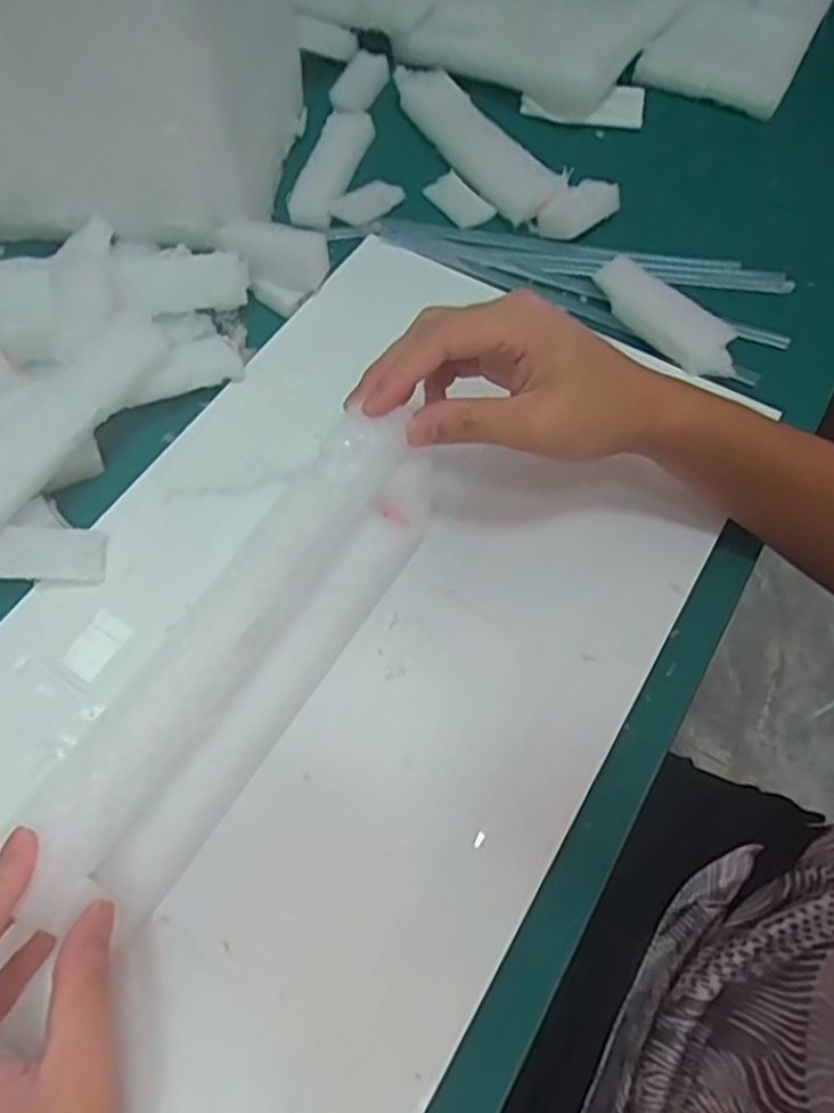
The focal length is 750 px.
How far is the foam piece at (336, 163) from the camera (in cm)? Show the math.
Edge pixels: (359, 111), (300, 226)
True span: about 9.7 cm
Apparent span = sqrt((359 - 300)^2 + (226 - 111)^2) = 129 px
Distance = focal length * true span / apparent span = 750 * 9.7 / 129 = 56.4 cm
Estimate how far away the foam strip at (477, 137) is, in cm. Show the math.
Edge pixels: (394, 71), (543, 205)
True span: about 15.1 cm
Apparent span = sqrt((543 - 394)^2 + (205 - 71)^2) = 200 px
Distance = focal length * true span / apparent span = 750 * 15.1 / 200 = 56.6 cm
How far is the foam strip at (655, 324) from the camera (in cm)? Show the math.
Edge pixels: (593, 276), (733, 370)
True span: about 10.7 cm
Apparent span = sqrt((733 - 593)^2 + (370 - 276)^2) = 169 px
Distance = focal length * true span / apparent span = 750 * 10.7 / 169 = 47.5 cm
